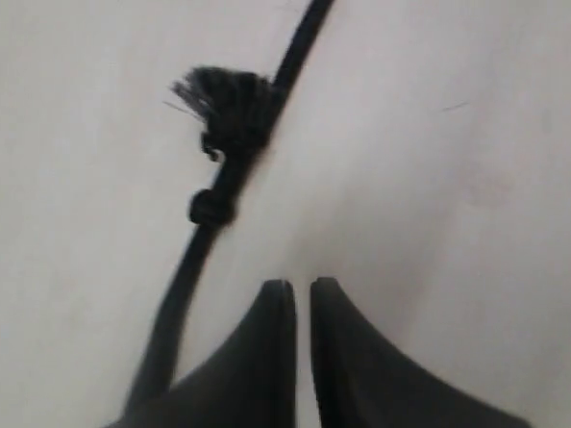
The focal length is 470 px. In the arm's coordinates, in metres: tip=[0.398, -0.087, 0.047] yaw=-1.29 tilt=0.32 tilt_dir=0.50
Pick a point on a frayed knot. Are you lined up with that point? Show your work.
Frayed knot: at (229, 102)
Spot straight below the gripper: (317, 270)
Offset right in the image ≈ -0.038 m
Offset up in the image ≈ 0.073 m
Image right, in the arm's axes = (cos(yaw), sin(yaw)) = (cos(-1.29), sin(-1.29)) = (0.277, -0.961)
Image up, in the arm's axes = (-sin(yaw), cos(yaw)) = (0.961, 0.277)
Move = offset right × image right + offset up × image up = -0.038 × (0.277, -0.961) + 0.073 × (0.961, 0.277) = (0.060, 0.057) m
Goal = tip + move = (0.398, -0.087) + (0.060, 0.057) = (0.458, -0.030) m
Distance to move = √(0.060² + 0.057²) = 0.083 m
Lined up (within 0.02 m)? 0.083 ≥ 0.02, so no
